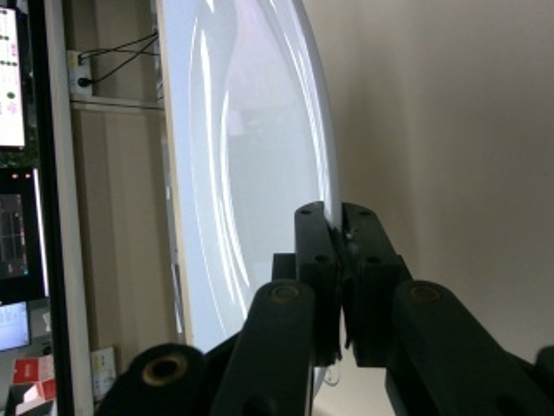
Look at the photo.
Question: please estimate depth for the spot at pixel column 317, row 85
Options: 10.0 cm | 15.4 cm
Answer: 10.0 cm

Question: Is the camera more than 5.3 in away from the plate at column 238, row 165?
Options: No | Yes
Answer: Yes

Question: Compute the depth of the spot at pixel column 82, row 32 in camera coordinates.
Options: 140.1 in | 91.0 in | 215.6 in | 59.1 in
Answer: 59.1 in

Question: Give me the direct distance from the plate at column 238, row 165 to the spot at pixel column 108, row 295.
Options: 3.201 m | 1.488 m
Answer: 1.488 m

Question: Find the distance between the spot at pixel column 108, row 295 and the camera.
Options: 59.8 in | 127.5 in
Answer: 59.8 in

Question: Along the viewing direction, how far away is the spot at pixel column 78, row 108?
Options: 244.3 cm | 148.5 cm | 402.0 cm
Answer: 148.5 cm

